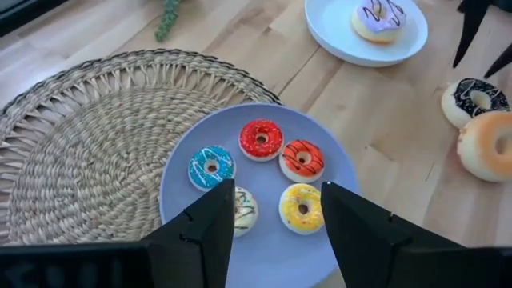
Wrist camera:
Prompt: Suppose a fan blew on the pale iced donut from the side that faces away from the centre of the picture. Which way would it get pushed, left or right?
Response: left

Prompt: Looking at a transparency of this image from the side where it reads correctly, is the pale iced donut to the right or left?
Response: right

